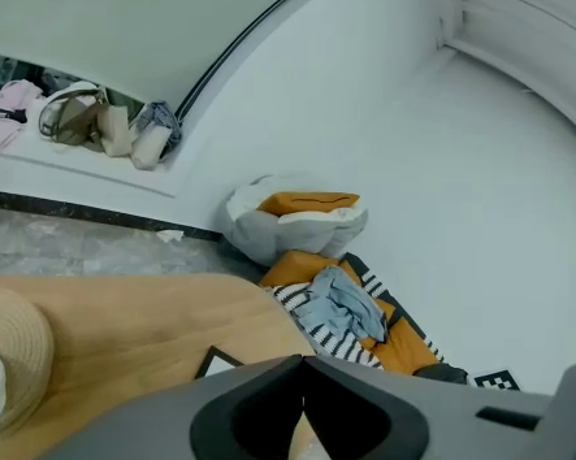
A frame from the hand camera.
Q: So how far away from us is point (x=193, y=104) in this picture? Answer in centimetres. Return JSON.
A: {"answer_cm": 98.6}
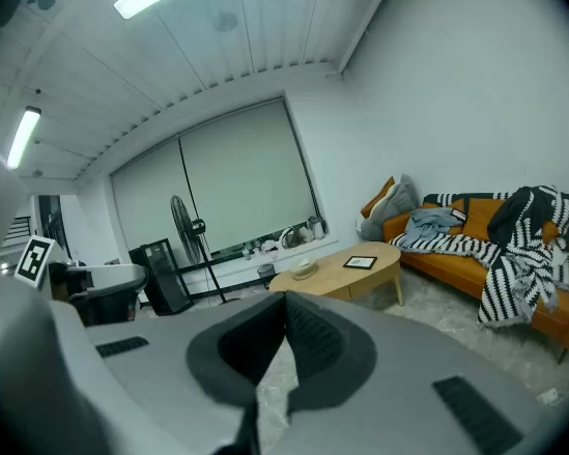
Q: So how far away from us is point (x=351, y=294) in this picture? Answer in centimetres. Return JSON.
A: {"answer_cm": 89.2}
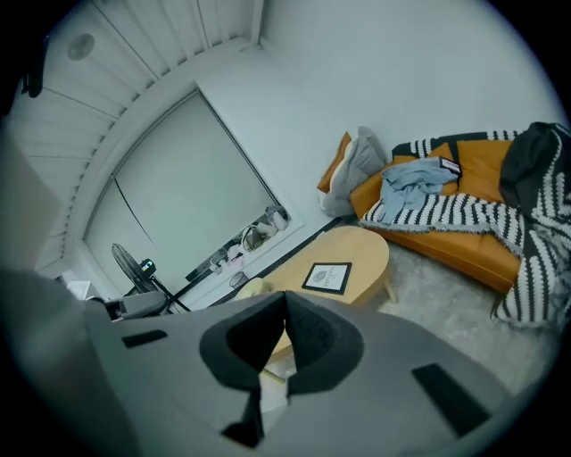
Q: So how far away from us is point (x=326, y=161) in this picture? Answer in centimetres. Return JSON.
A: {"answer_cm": 146.0}
